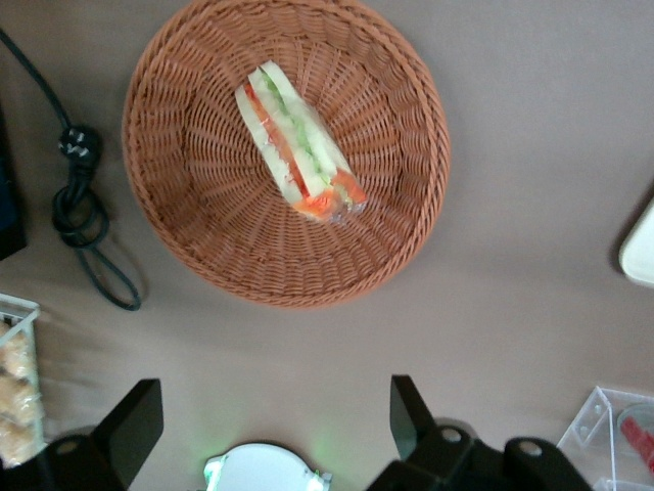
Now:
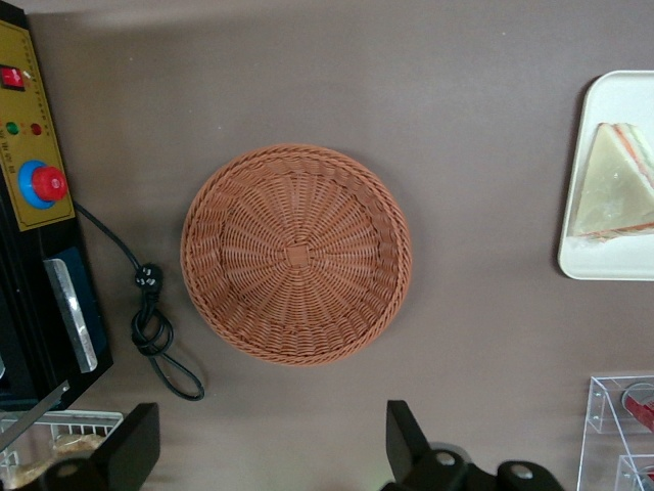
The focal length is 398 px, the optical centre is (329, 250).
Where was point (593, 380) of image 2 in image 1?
[597, 389]
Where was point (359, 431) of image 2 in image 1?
[315, 383]
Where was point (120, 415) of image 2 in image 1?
[35, 306]
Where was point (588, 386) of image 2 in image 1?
[588, 394]
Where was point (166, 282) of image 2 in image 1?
[105, 156]
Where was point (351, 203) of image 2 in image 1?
[378, 105]
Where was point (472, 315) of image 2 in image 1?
[488, 290]
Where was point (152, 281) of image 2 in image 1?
[84, 151]
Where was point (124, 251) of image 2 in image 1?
[49, 97]
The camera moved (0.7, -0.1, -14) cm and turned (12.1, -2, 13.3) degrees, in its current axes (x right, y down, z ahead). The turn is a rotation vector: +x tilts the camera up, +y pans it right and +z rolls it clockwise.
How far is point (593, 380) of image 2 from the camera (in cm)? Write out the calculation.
Same point in image 1: (597, 389)
Lens distortion: small
Without the rotation = (597, 389) rotated by (-12.1, 2, -13.3) degrees = (681, 419)
Parallax in x = 681 - 593 = 88 px
Pixels from centre = 681 - 329 = 352 px
Depth = (focal length * move right - pixels from centre * move ahead) / parallax = (398 * 0.7 - 352 * (-14)) / 88 = (278.6 - (-4928)) / 88 = 5206.6 / 88 = 59.2 cm
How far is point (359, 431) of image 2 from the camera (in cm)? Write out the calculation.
Same point in image 1: (315, 383)
Lens distortion: small
Without the rotation = (315, 383) rotated by (-12.1, 2, -13.3) degrees = (373, 482)
Parallax in y = 482 - 431 = 51 px
Pixels from centre = 482 - 250 = 232 px
Depth = (focal length * move down - pixels from centre * move ahead) / parallax = (398 * (-0.1) - 232 * (-14)) / 51 = (-39.8 - (-3248)) / 51 = 3208.2 / 51 = 62.9 cm
